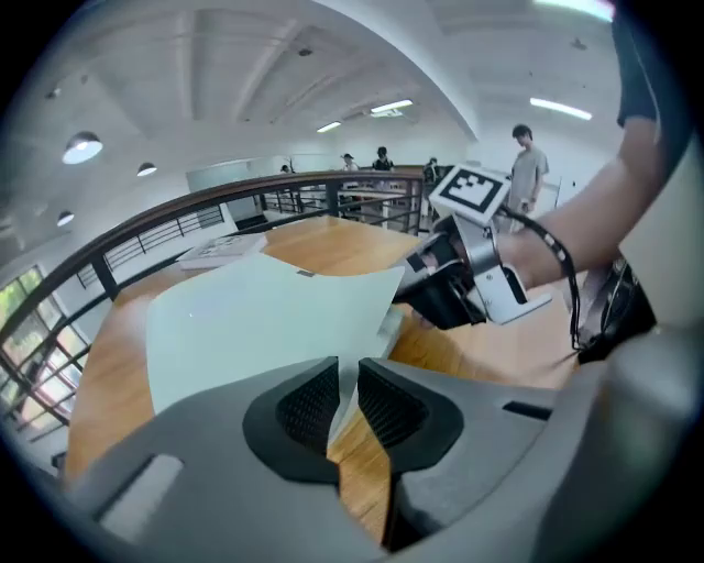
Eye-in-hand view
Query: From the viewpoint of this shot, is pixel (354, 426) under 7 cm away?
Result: No
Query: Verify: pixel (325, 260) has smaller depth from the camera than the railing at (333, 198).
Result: Yes
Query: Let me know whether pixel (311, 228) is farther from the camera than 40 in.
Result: No
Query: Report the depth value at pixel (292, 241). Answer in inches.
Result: 21.7 in
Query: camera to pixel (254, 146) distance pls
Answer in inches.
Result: 198.9 in
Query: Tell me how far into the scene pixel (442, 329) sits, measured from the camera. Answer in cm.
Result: 18.2 cm
